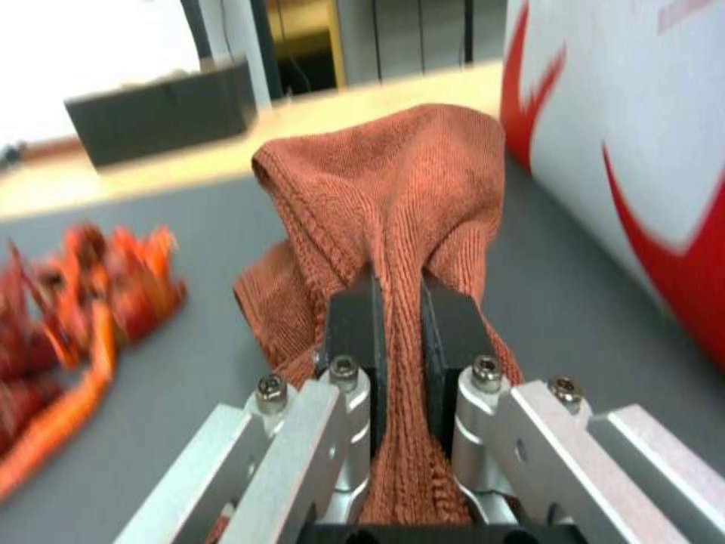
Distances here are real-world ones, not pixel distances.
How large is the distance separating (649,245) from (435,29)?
2.533m

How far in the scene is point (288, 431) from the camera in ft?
0.232

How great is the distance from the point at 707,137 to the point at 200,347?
0.832ft

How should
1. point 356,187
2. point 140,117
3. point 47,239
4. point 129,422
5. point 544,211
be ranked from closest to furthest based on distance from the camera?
1. point 356,187
2. point 129,422
3. point 544,211
4. point 47,239
5. point 140,117

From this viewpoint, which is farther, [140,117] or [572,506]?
[140,117]

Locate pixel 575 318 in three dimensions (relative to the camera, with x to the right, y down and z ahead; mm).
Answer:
(109, 17, 188)

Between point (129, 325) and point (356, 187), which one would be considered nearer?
point (356, 187)

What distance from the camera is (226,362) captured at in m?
0.210

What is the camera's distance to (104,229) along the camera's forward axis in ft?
1.238

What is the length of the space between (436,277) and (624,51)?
0.130 m

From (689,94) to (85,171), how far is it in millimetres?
682

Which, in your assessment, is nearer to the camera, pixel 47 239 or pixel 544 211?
pixel 544 211

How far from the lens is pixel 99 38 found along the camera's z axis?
0.593 metres

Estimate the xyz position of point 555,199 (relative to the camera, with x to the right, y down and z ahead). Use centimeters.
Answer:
(14.2, -4.2, 27.0)

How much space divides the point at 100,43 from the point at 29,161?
0.671ft

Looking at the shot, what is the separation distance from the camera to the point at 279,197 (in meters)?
0.163

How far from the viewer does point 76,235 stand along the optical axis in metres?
0.287

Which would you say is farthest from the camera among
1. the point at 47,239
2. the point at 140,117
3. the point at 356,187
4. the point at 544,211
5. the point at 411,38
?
the point at 411,38

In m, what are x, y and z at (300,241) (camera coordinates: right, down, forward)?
(-0.026, -0.010, 0.153)

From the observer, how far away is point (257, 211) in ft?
1.132

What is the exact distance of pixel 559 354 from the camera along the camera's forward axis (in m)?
0.174

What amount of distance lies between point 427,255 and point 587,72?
0.441 feet

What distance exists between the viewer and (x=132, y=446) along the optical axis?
17.9cm
